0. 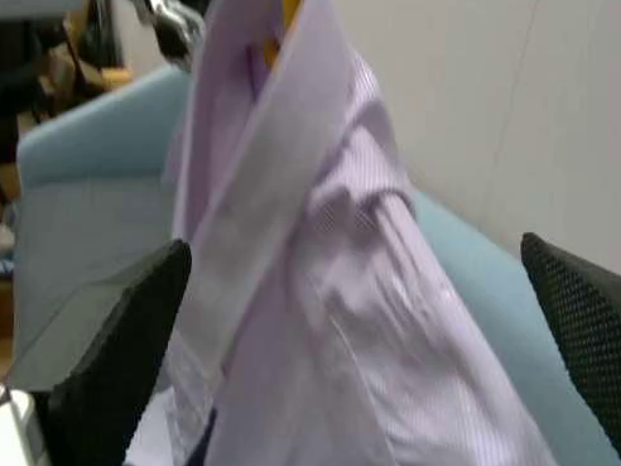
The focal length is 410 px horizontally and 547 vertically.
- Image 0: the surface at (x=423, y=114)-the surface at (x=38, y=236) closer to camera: the surface at (x=423, y=114)
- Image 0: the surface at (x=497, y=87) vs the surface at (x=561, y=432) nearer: the surface at (x=561, y=432)
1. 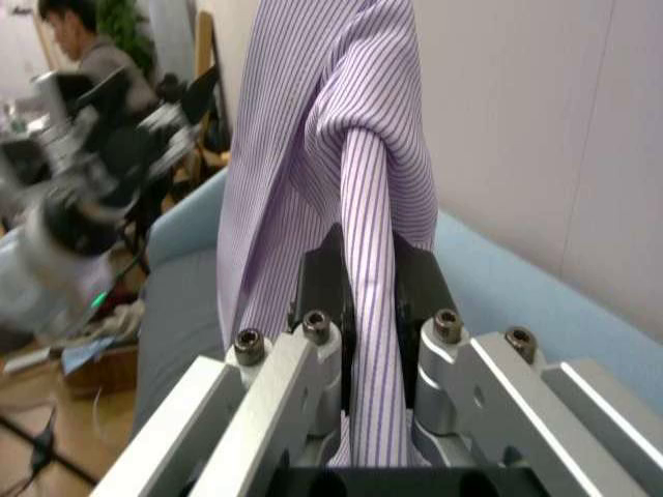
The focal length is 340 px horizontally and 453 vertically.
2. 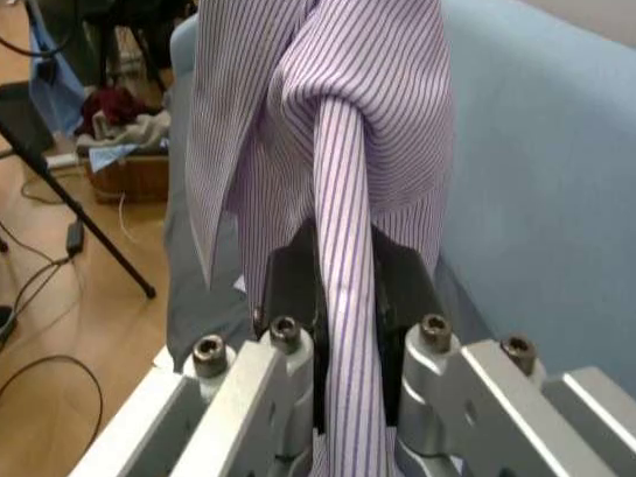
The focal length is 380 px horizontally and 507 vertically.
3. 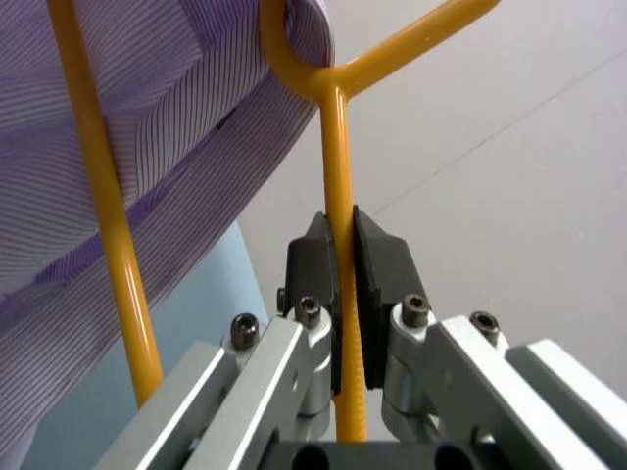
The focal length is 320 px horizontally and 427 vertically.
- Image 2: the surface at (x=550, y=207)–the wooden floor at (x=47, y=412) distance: 52 inches
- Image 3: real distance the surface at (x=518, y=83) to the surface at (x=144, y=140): 27 inches
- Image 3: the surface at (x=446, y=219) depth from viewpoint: 24 inches
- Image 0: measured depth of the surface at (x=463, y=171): 30 inches
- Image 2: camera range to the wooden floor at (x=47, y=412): 42 inches
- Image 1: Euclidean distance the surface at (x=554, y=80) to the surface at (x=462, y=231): 10 inches
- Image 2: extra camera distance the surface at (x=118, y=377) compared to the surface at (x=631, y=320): 24 inches
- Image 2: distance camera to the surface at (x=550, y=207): 24 inches
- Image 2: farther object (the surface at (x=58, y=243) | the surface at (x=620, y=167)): the surface at (x=58, y=243)
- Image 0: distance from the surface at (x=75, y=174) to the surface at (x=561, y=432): 63 inches
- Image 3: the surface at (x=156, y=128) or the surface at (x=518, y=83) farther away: the surface at (x=518, y=83)
